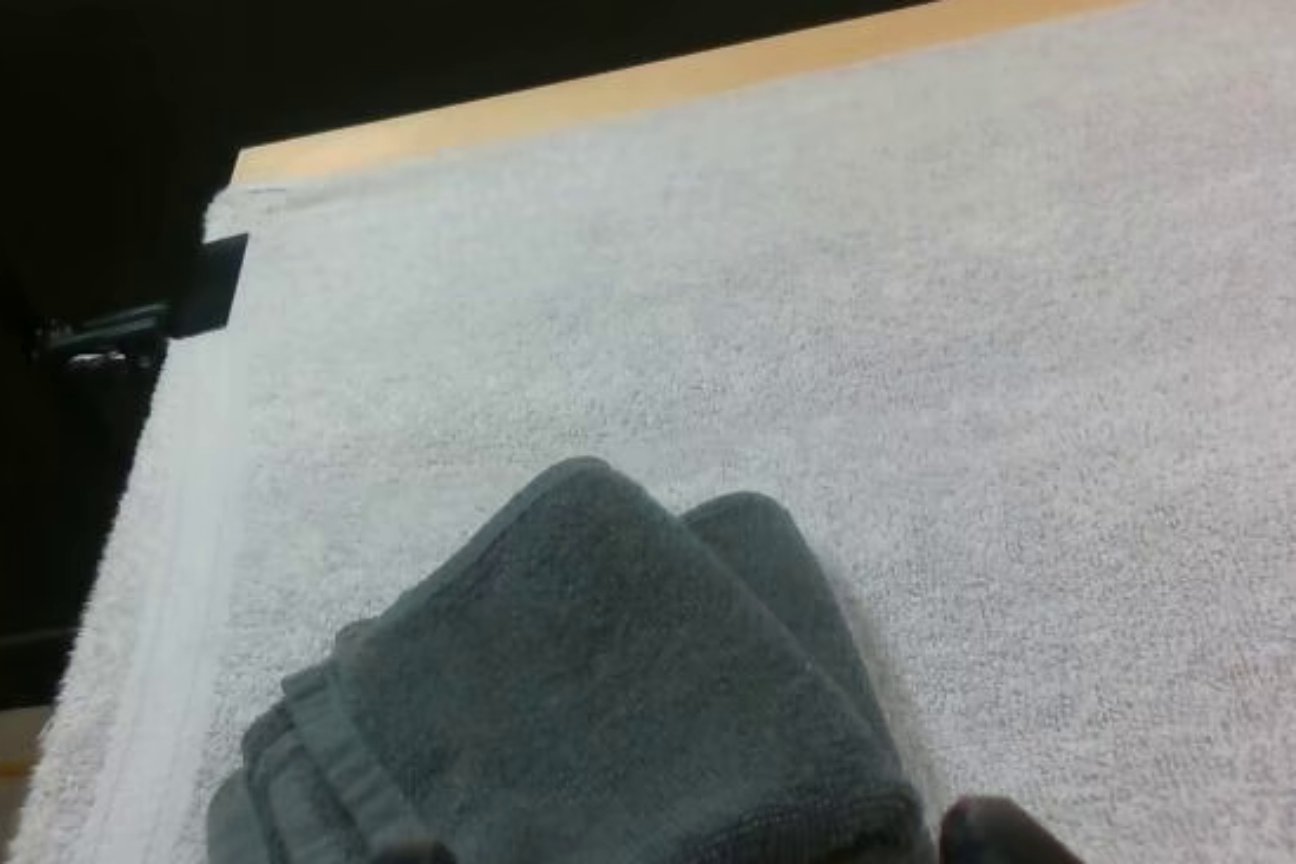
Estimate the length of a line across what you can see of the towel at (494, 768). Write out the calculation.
True span ≈ 16.8 cm
Edges: (208, 833), (866, 684)
Span in the image = √((866 - 208)² + (833 - 684)²) = 675 px
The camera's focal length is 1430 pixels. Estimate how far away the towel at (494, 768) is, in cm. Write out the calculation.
Distance from the camera = focal length × true span / span in the image = 1430 × 16.8 / 675 = 35.6 cm
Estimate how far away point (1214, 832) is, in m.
0.331
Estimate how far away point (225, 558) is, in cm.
49.0
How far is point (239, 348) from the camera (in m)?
0.575
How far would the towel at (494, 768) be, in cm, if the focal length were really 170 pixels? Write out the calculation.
Distance from the camera = focal length × true span / span in the image = 170 × 16.8 / 675 = 4.2 cm
